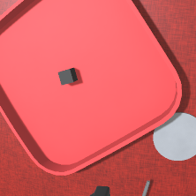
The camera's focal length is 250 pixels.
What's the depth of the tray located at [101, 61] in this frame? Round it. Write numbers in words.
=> Sixteen inches
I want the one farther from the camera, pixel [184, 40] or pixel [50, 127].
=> Pixel [50, 127]
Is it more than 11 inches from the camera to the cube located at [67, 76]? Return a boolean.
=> True
